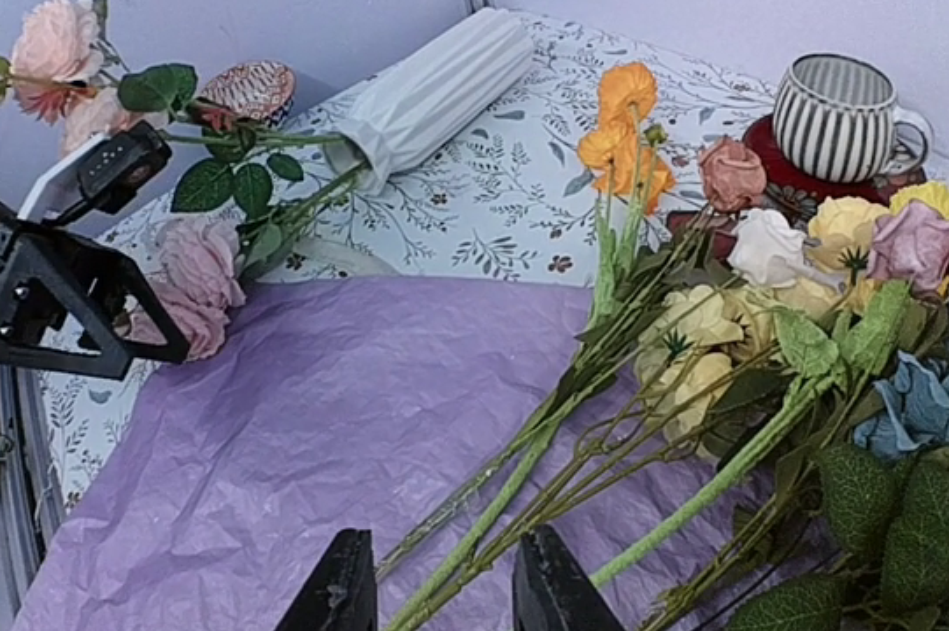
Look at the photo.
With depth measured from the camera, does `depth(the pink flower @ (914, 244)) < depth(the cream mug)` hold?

yes

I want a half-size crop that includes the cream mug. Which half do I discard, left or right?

left

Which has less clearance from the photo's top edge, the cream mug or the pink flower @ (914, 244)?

the cream mug

